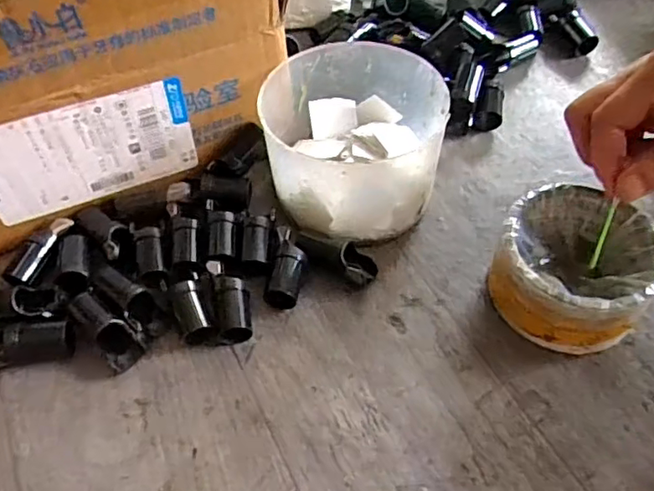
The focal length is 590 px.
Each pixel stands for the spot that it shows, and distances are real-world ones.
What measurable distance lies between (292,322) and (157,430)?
0.315 feet

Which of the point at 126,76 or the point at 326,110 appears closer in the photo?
the point at 126,76

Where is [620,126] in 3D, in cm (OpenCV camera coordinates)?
(15.6, -6.4, 31.4)

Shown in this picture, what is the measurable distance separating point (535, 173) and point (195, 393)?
0.272 m

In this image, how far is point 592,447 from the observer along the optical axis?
30.2 cm

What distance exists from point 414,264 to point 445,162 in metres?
0.094

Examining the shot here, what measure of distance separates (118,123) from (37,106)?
0.046 meters

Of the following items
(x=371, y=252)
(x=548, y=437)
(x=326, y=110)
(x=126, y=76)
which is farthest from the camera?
(x=326, y=110)

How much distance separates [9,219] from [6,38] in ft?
0.415

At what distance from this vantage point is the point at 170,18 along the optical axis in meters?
0.321

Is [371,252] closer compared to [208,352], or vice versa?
[208,352]

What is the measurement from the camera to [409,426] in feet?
1.028

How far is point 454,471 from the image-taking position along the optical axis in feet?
0.980

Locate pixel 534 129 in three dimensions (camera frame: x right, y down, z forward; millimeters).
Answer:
(156, -87, 443)

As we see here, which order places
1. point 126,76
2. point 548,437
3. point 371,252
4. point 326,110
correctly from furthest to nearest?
point 326,110
point 371,252
point 126,76
point 548,437

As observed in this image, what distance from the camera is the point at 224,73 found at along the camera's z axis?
0.367 metres

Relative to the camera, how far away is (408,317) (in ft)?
1.153

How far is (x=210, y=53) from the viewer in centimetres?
35.0

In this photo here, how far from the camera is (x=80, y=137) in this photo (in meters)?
0.352

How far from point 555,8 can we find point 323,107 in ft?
0.790

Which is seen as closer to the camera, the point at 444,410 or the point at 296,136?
the point at 444,410

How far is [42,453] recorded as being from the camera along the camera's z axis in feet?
1.021

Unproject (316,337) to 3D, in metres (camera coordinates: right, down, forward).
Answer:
(-0.006, 0.054, 0.347)
